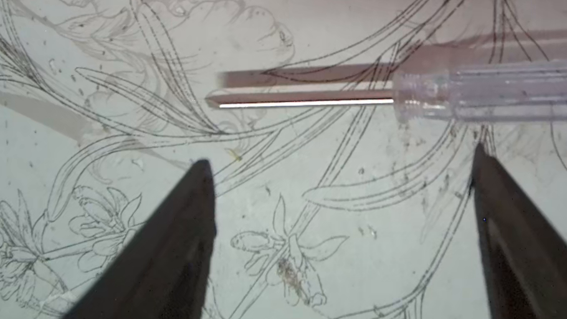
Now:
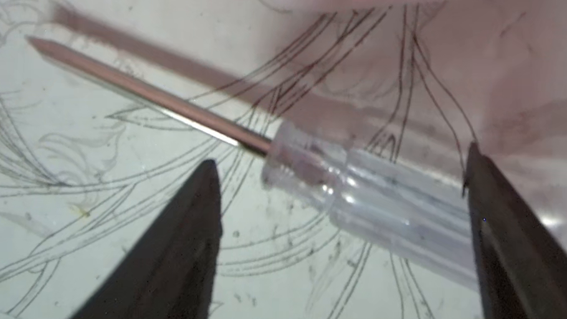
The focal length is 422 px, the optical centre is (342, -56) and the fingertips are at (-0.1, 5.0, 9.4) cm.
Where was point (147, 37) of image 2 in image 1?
[297, 7]
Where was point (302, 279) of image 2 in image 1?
[416, 212]
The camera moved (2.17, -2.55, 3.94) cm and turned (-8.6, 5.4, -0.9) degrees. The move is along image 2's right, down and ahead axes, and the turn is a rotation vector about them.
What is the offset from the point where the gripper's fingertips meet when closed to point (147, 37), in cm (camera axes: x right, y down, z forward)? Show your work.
Match in image 1: (297, 7)
Lens distortion: small
Without the rotation = (297, 7) rotated by (8.6, -5.4, 0.9) degrees = (256, -57)
Parallax in x = 256 - 147 = 109 px
Pixels from centre = 256 - 342 = -86 px
Depth = (focal length * move right - pixels from centre * move ahead) / parallax = (422 * 2.17 - (-86) * 3.94) / 109 = (915.74 - (-338.84)) / 109 = 1254.58 / 109 = 11.5 cm
Right of the camera: about -5.4 cm
Down from the camera: about 2.4 cm
Offset = (right, down, depth) - fingertips = (-5.4, 2.4, 11.5) - (-0.1, 5.0, 9.4) = (-5.3, -2.6, 2.1) cm
Is that point where the fingertips would close? no
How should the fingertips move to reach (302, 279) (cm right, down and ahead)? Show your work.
Match in image 1: (416, 212)
Lens distortion: small
Without the rotation = (416, 212) rotated by (8.6, -5.4, 0.9) degrees = (368, 129)
Parallax in y = 129 - 279 = -150 px
Pixels from centre = 129 - (-56) = 185 px
Depth = (focal length * move down - pixels from centre * move ahead) / parallax = (422 * (-2.55) - 185 * 3.94) / (-150) = (-1076.1 - 728.9) / (-150) = -1805 / (-150) = 12.0 cm
Right of the camera: about -1.1 cm
Down from the camera: about 8.9 cm
Offset = (right, down, depth) - fingertips = (-1.1, 8.9, 12.0) - (-0.1, 5.0, 9.4) = (-1.0, 3.9, 2.6) cm
Is that point where the fingertips would close? no
